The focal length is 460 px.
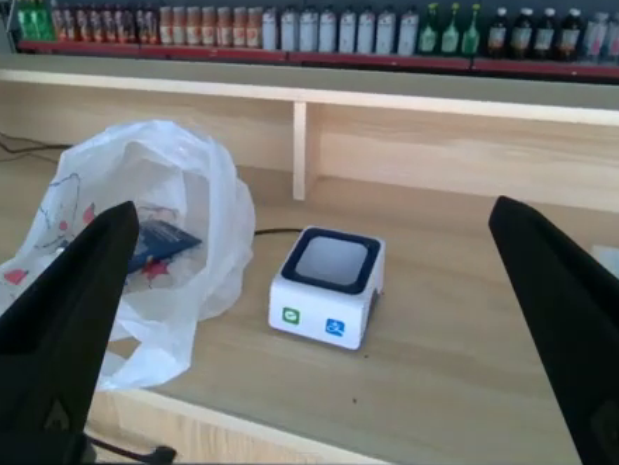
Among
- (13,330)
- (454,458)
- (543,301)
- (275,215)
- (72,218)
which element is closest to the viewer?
(13,330)

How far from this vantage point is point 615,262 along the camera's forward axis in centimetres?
48.3

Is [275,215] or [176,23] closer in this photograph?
[275,215]

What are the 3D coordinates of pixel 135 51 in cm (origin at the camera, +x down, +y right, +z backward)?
(-95.5, -91.7, -235.2)

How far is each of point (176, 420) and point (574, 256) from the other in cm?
36.8

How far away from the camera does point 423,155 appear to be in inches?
28.60

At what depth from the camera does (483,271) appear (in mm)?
525

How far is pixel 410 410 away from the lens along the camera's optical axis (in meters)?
0.364

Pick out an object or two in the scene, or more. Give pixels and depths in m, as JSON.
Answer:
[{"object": "scanner", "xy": [326, 285], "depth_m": 0.418}]

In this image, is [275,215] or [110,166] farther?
[275,215]

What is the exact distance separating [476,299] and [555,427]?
152 millimetres

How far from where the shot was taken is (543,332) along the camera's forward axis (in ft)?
0.338

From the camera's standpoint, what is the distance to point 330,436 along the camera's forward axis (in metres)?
0.344

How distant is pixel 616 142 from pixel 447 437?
49.6cm

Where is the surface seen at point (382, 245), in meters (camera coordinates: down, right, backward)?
(0.013, 0.072, -0.461)

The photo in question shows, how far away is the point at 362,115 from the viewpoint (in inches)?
28.47

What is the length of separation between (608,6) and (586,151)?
1787mm

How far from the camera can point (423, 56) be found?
2091 mm
